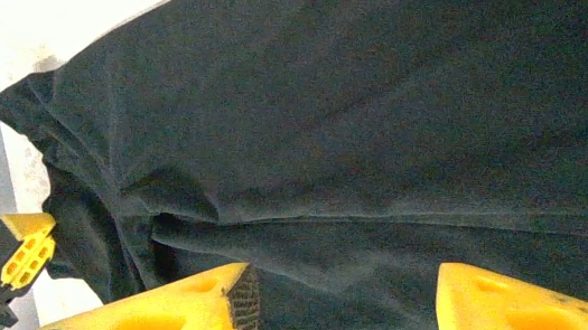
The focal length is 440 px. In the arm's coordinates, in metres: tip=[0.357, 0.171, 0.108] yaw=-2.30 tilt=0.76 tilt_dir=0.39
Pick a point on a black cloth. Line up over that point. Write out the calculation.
Black cloth: at (449, 74)
Going straight down, the gripper lands at: (508, 185)
Offset right in the picture ~ -0.025 m
Offset up in the picture ~ 0.040 m
Picture right, in the arm's axes = (cos(yaw), sin(yaw)) = (cos(-2.30), sin(-2.30)) = (-0.666, -0.746)
Picture up, in the arm's axes = (-sin(yaw), cos(yaw)) = (0.746, -0.666)
Move = offset right * picture right + offset up * picture up = -0.025 * (-0.666, -0.746) + 0.040 * (0.746, -0.666) = (0.046, -0.008) m
Goal = tip + move = (0.357, 0.171) + (0.046, -0.008) = (0.403, 0.163) m
Distance to move = sqrt(0.046**2 + (-0.008)**2) = 0.047 m
Already lined up (within 0.02 m)? 0.047 >= 0.02, so no
